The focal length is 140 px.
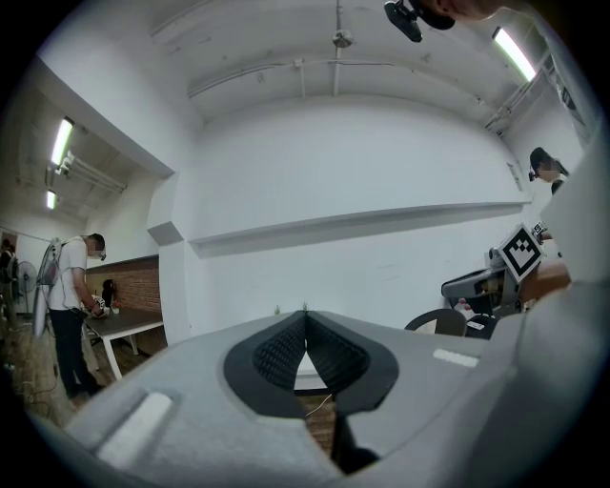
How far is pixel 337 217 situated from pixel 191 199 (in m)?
1.36

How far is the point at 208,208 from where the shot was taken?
1105 millimetres

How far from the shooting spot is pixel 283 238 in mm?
1174

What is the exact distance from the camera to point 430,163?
1.06m

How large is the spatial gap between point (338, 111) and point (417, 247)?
1630 mm

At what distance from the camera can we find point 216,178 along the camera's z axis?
1159 mm

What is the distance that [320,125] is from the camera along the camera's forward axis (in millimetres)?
1201

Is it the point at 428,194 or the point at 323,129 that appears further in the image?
the point at 323,129

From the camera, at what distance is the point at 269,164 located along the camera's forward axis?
3.734 ft

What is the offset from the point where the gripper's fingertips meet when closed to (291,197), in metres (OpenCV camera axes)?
(-0.113, -0.393, 0.950)

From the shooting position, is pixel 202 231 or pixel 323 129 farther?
pixel 323 129

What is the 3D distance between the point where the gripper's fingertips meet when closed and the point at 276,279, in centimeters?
106.2

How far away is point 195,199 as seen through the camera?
3.731ft

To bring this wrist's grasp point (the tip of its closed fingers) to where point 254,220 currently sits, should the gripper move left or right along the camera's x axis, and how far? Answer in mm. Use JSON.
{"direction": "left", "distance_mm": 386}

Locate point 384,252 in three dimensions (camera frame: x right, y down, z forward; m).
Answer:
(0.653, 0.080, 1.093)

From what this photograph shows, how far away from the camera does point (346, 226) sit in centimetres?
115.6

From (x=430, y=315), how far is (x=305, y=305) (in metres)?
1.09

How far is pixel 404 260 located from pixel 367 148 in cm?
105.1

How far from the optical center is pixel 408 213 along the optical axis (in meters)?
1.14

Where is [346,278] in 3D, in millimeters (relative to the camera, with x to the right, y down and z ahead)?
(323, 284, 1079)

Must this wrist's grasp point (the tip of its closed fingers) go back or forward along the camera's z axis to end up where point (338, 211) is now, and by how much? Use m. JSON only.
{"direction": "forward", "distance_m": 0.904}

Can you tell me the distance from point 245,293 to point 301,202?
0.86 meters

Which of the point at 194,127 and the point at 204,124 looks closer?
the point at 194,127

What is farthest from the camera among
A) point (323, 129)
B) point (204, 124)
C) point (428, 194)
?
point (204, 124)

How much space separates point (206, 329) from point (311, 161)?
69.33 inches

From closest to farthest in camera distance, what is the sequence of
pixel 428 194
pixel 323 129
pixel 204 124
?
pixel 428 194 → pixel 323 129 → pixel 204 124

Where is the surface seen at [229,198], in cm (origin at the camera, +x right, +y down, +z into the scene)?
(-63.9, -36.9, 110.3)
